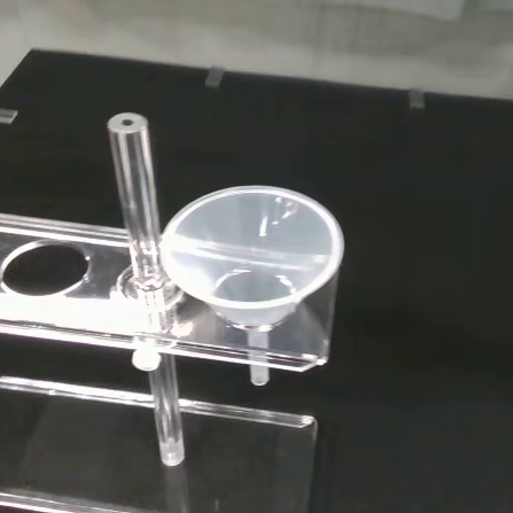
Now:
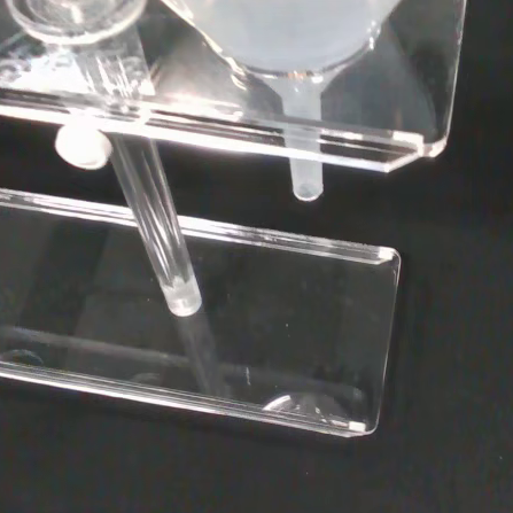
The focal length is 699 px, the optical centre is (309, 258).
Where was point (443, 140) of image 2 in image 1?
[326, 358]
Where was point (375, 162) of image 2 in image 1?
[295, 367]
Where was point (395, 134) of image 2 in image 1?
[303, 355]
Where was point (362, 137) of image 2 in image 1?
[288, 356]
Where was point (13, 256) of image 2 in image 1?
[51, 429]
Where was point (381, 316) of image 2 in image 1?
[304, 462]
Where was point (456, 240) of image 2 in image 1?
[352, 410]
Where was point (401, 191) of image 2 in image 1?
[315, 378]
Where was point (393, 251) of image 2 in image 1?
[311, 418]
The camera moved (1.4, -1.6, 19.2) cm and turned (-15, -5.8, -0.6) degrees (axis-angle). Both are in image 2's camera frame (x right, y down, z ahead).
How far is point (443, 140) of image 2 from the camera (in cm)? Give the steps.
Match in image 1: (326, 358)
Lens distortion: small
With the camera's turn undone = (326, 358) rotated by (15, 5.8, 0.6) degrees = (397, 174)
Shift in x = 397 - 443 = -46 px
Pixels from centre = 397 - 309 = 88 px
Depth = (focal length * move right - pixels from centre * move ahead) / shift = (699 * 1.4 - 88 * 19.2) / (-46) = (978.6 - 1689.6) / (-46) = -711 / (-46) = 15.5 cm
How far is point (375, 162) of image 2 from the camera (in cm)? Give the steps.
Match in image 1: (295, 367)
Lens distortion: small
With the camera's turn undone = (295, 367) rotated by (15, 5.8, 0.6) degrees = (366, 183)
Shift in y = 183 - 162 = 21 px
Pixels from centre = 183 - 258 = -75 px
Depth = (focal length * move down - pixels from centre * move ahead) / shift = (699 * (-1.6) - (-75) * 19.2) / 21 = (-1118.4 - (-1440)) / 21 = 321.6 / 21 = 15.3 cm
